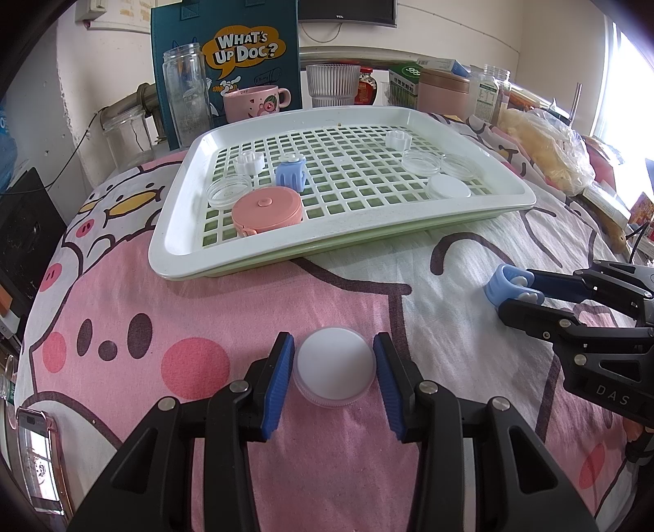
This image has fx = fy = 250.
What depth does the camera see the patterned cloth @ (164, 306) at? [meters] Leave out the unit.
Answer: 0.139
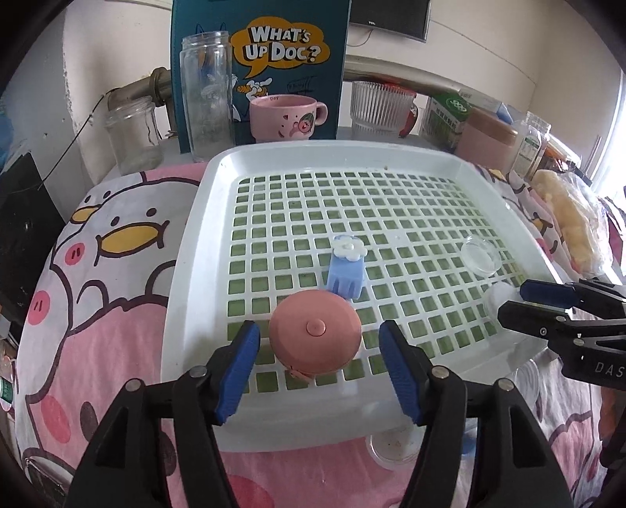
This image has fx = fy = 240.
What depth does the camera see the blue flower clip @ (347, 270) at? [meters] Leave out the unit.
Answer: 0.138
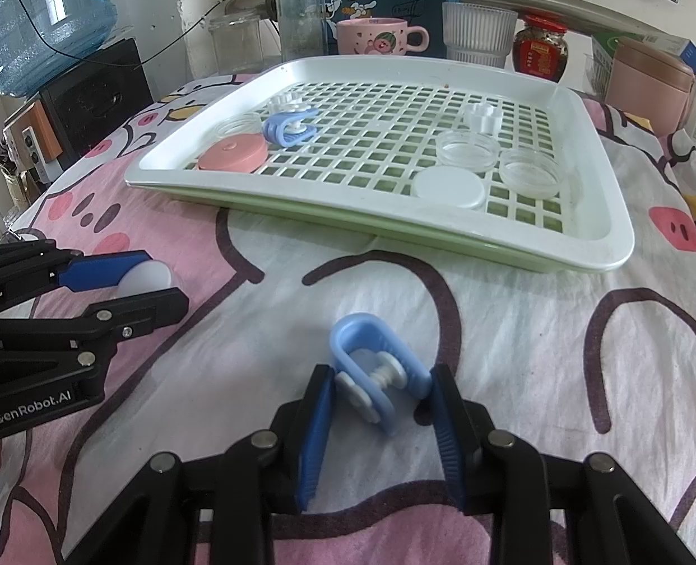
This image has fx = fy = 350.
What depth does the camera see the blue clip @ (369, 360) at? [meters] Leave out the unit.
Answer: 0.123
